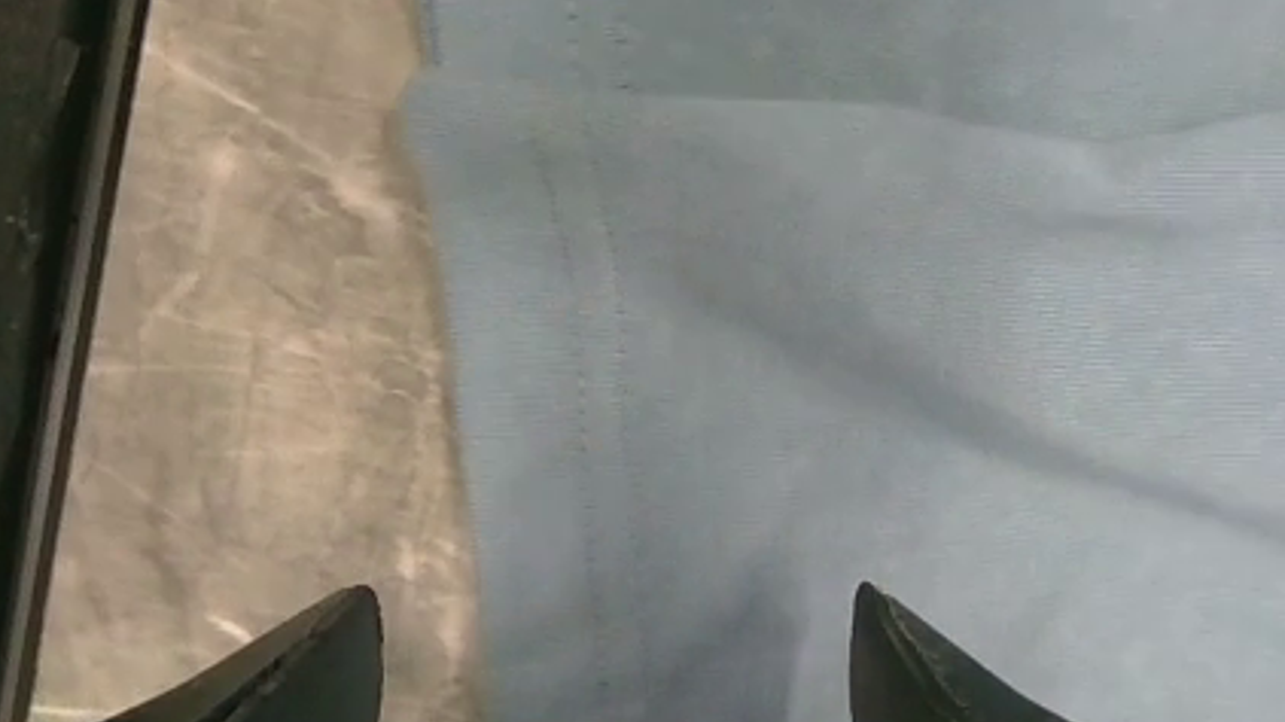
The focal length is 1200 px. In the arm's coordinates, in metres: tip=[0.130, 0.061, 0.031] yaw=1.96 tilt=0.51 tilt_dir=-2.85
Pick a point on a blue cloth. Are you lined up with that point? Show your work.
Blue cloth: pixel (1015, 187)
Spot straight below the gripper: (606, 534)
Gap right in the picture ~ 0.055 m
Gap up in the picture ~ 0.049 m
Picture right, in the arm's axes = (cos(yaw), sin(yaw)) = (cos(1.96), sin(1.96)) = (-0.379, 0.925)
Picture up, in the arm's axes = (-sin(yaw), cos(yaw)) = (-0.925, -0.379)
Move = gap right * picture right + gap up * picture up = 0.055 * (-0.379, 0.925) + 0.049 * (-0.925, -0.379) = (-0.066, 0.032) m
Goal = tip + move = (0.130, 0.061) + (-0.066, 0.032) = (0.064, 0.093) m
Length of the move = sqrt((-0.066)**2 + 0.032**2) = 0.073 m
Lined up (within 0.02 m)? 0.073 >= 0.02, so no
